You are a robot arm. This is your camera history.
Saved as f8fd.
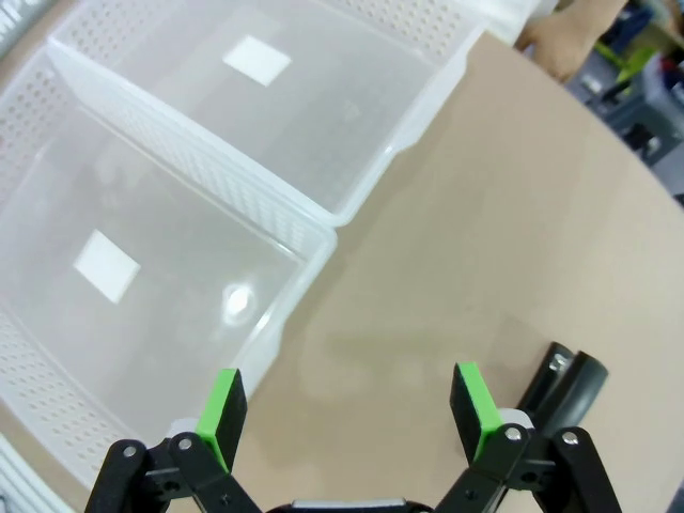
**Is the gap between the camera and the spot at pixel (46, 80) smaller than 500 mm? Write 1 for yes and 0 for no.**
1

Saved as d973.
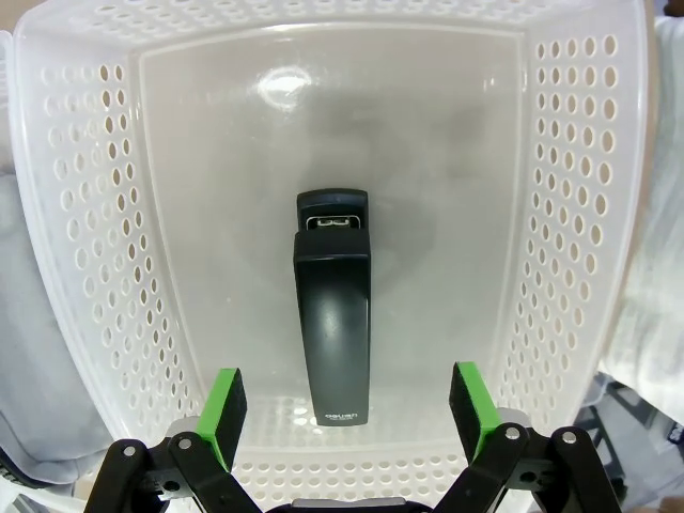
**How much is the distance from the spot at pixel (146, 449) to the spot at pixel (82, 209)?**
Roughly 96 mm

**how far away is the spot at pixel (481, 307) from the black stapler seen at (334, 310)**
Roughly 99 mm

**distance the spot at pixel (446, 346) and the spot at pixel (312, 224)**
Roughly 111 mm

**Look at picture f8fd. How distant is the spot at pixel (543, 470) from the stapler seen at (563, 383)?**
Roughly 182 mm

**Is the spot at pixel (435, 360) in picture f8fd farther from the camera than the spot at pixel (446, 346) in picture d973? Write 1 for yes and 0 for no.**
1

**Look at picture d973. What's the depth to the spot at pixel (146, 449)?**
Roughly 86 mm

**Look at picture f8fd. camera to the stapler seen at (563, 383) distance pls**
Roughly 234 mm

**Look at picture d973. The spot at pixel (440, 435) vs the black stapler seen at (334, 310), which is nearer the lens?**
The black stapler seen at (334, 310)

